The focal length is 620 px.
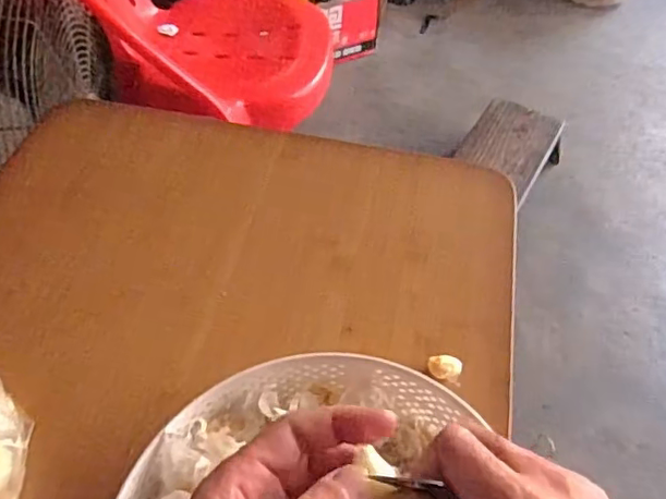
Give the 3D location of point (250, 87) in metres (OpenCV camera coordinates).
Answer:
(-0.136, -0.269, 1.020)

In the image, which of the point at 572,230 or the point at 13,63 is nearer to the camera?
the point at 13,63

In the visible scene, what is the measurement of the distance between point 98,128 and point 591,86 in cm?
115.2

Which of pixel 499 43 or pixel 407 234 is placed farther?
pixel 499 43

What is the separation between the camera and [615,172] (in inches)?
49.53

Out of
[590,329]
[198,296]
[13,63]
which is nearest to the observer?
[198,296]

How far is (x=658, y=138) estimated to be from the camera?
1338 millimetres

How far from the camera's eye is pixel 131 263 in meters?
0.54

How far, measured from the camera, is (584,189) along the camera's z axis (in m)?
1.23

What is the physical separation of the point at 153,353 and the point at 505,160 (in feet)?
2.71

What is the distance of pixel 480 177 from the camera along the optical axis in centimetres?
58.3

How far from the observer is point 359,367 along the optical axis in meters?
0.41

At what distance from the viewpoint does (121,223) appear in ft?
1.84

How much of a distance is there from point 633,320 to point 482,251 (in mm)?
648

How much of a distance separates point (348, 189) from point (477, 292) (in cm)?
15.6

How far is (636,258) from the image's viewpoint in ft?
3.69

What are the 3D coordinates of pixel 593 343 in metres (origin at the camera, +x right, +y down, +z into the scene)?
(0.433, 0.156, 1.016)

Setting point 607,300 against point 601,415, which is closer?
point 601,415

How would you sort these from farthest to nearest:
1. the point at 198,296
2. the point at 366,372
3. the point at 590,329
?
the point at 590,329
the point at 198,296
the point at 366,372

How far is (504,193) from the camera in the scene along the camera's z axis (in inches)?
22.47

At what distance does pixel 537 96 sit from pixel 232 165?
0.97 m

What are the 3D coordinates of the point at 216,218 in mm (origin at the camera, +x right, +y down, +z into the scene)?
(-103, -28, 558)

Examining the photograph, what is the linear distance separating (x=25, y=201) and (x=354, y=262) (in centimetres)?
30.5
